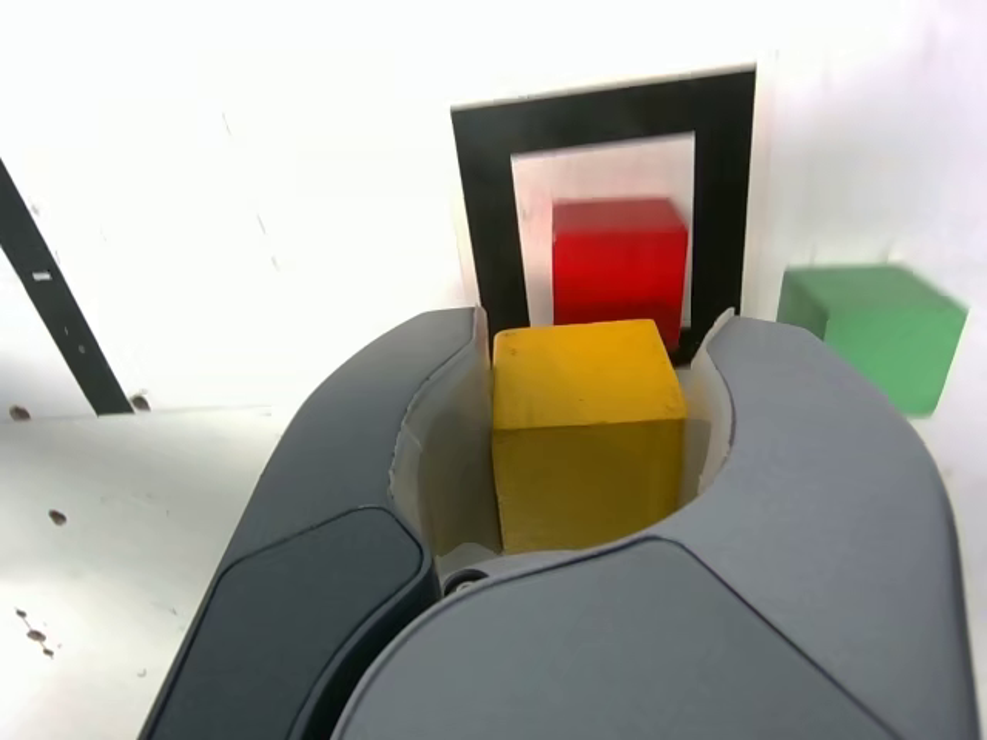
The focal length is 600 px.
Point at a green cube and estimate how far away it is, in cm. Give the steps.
Pixel: (878, 330)
Edges: (808, 266), (948, 370)
Size in the image = sqrt((948 - 808)^2 + (370 - 266)^2) = 174 px
True size: about 5.5 cm
Distance = focal length * true size / size in the image = 600 * 5.5 / 174 = 19.0 cm
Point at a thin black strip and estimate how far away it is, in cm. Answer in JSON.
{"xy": [54, 295], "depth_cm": 25.1}
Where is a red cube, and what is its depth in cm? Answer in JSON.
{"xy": [617, 259], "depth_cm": 18.1}
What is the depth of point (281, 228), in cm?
22.7
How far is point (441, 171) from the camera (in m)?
0.212
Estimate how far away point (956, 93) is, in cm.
18.6
